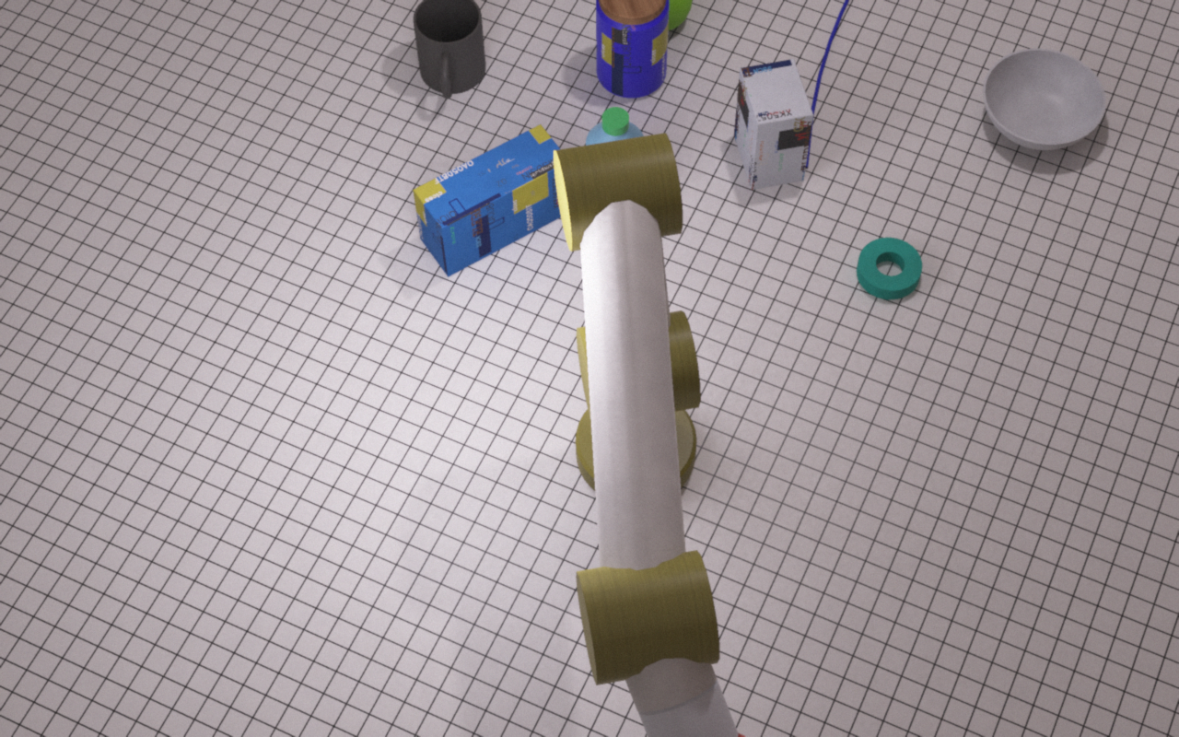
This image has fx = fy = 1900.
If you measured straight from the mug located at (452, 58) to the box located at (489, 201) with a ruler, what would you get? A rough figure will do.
approx 0.2 m

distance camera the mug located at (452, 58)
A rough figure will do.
The mug located at (452, 58) sits about 2.2 m away.

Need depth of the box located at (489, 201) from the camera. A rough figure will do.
The camera is 2.1 m from the box located at (489, 201).

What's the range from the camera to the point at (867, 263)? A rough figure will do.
Maybe 2.1 m.

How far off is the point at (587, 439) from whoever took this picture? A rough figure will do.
Close to 2.0 m.

